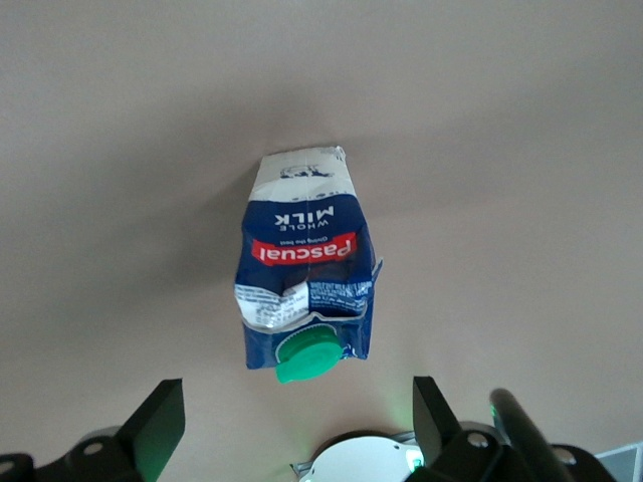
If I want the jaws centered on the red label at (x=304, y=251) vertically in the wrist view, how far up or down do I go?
up: 5.1 centimetres
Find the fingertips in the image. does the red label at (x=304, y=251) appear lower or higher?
higher
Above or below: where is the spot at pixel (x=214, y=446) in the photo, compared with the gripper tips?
below
